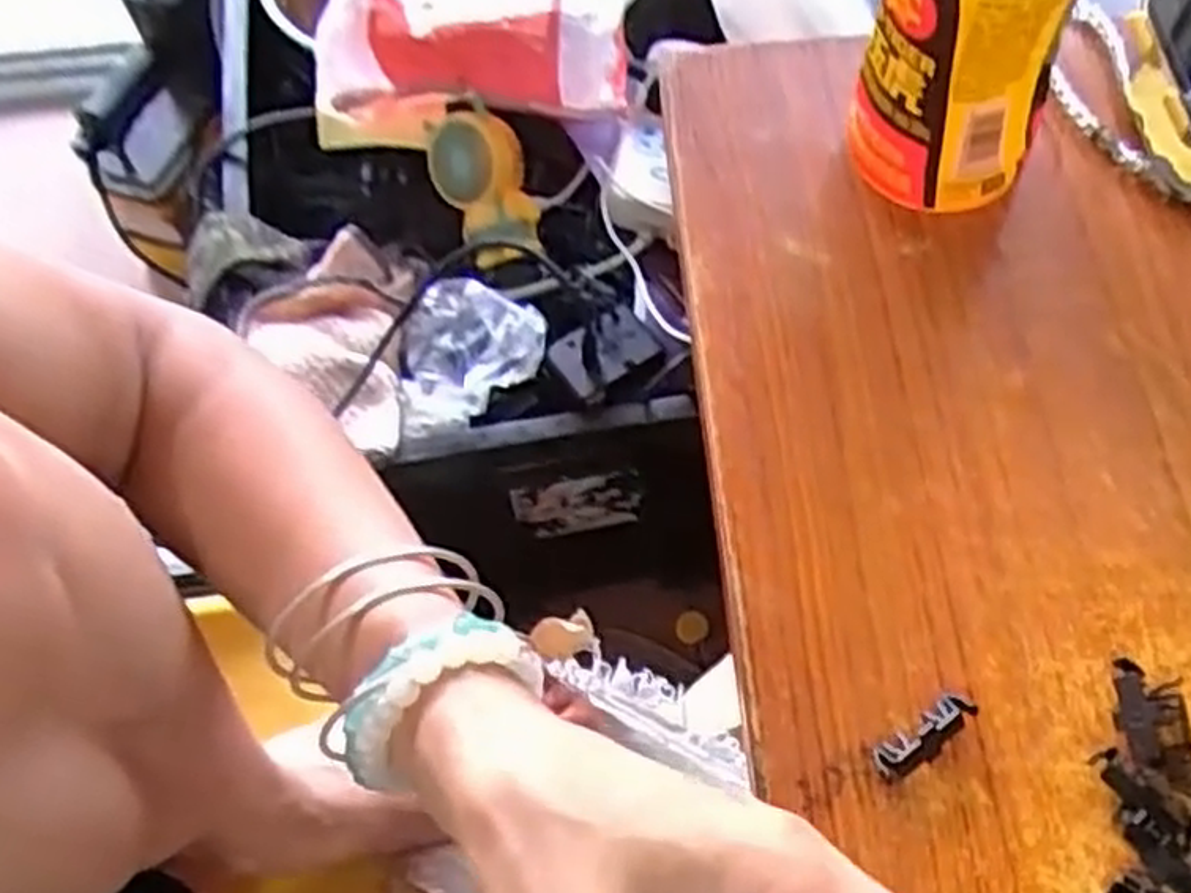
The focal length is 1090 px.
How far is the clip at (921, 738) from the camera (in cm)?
33.2
